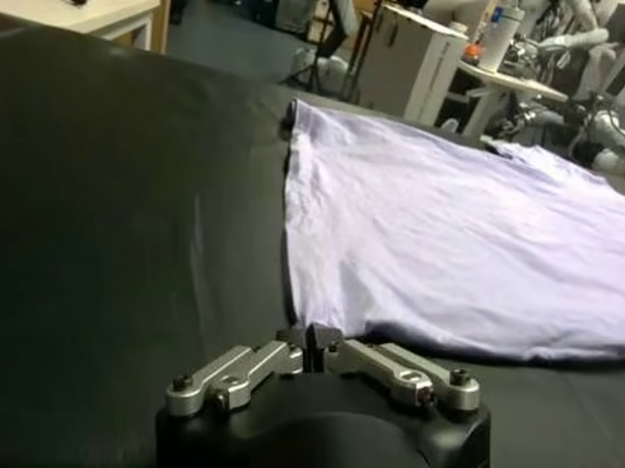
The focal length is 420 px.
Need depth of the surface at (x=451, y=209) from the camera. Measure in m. 0.416 m.
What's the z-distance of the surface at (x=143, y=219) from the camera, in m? 0.277 m.
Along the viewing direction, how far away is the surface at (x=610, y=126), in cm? 159.7 cm.
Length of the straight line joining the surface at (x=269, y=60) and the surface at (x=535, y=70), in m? 2.621 m.
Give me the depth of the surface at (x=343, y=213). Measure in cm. 35.3 cm.
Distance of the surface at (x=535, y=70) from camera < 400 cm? Yep.
